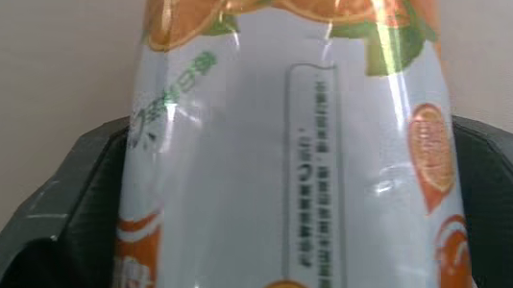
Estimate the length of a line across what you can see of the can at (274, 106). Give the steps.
Physical size ≈ 5.5 cm
Edges: (134, 106), (449, 106)
Apparent size = 449 - 134 = 315 px
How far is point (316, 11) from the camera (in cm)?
6.2
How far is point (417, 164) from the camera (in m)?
0.060
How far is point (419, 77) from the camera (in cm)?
6.4
